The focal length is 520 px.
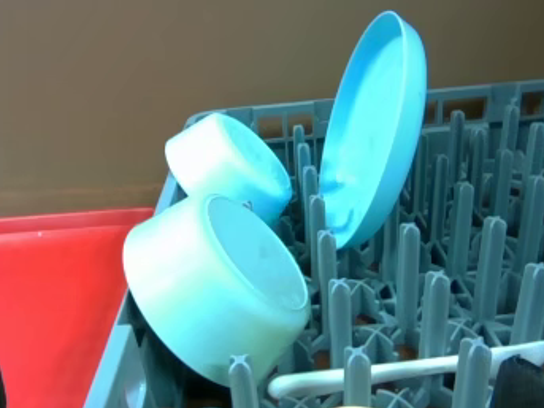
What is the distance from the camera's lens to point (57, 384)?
1.140 ft

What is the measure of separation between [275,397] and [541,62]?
1.560 feet

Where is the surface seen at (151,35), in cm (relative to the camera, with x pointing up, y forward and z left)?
(18.9, 56.8, 13.6)

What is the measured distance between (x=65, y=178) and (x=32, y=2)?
0.707 ft

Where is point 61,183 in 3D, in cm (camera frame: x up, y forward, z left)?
(2.7, 65.5, 27.5)

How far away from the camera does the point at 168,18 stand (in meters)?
0.56

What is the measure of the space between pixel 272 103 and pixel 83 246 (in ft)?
0.86

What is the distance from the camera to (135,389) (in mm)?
261

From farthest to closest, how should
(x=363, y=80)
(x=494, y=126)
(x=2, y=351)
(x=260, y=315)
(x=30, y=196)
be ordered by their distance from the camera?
(x=30, y=196) > (x=494, y=126) > (x=363, y=80) > (x=2, y=351) > (x=260, y=315)

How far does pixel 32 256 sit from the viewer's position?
0.51 metres

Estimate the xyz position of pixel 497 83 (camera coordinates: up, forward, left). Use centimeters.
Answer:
(13.1, 56.6, -24.4)

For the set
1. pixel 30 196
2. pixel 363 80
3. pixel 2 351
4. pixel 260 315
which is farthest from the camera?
pixel 30 196

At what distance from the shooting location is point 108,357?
0.24 meters

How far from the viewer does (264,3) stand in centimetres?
54.8

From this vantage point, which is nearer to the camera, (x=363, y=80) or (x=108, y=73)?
(x=363, y=80)

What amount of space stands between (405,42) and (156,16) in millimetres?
329

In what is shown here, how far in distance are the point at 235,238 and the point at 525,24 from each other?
1.444 ft

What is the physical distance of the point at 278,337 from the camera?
0.895ft

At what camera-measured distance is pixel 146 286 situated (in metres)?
0.26

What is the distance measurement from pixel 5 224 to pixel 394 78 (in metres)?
0.43

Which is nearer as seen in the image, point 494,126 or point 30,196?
point 494,126

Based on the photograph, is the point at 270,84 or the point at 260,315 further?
the point at 270,84

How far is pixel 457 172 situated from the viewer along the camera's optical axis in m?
0.54
